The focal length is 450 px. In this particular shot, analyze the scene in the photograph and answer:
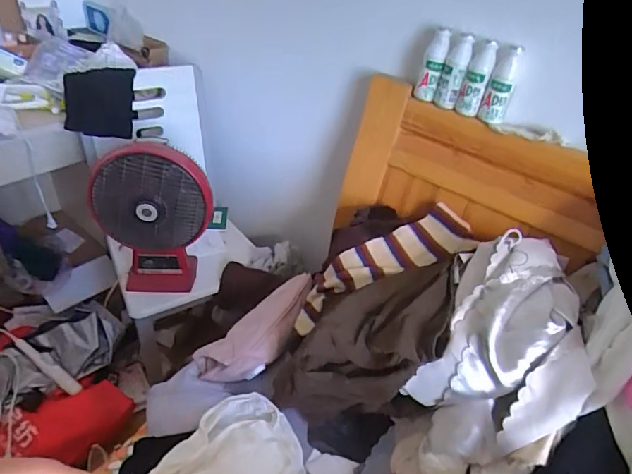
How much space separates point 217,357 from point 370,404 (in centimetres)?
32.1

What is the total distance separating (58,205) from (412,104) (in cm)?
139.2

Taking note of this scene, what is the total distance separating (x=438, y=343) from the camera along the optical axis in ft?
2.46

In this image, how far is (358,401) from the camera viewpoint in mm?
789

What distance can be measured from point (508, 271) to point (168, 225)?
78.5cm

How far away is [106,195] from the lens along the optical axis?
1.10 m

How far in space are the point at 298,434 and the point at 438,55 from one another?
2.580ft

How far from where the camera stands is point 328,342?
2.657ft

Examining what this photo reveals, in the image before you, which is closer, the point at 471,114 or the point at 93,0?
the point at 471,114

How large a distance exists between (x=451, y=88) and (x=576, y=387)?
587mm

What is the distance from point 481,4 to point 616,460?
32.06 inches

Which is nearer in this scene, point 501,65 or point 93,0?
point 501,65

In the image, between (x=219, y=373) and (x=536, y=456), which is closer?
(x=536, y=456)

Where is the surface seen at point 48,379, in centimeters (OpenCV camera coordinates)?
(-74.2, 39.4, 125.4)

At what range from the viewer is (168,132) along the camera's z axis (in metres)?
1.41

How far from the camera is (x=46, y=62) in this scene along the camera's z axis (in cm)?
148.2

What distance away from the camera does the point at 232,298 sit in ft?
4.20

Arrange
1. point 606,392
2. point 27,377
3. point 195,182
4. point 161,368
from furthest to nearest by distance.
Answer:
point 161,368 → point 27,377 → point 195,182 → point 606,392

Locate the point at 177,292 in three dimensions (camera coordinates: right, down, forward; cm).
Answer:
(-38.0, 15.2, 124.1)

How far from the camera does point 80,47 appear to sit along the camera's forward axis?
5.008ft

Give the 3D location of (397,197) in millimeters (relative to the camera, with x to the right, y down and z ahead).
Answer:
(190, -91, 1057)

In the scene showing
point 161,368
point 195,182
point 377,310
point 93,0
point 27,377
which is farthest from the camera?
point 93,0

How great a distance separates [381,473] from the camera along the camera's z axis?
0.75 m
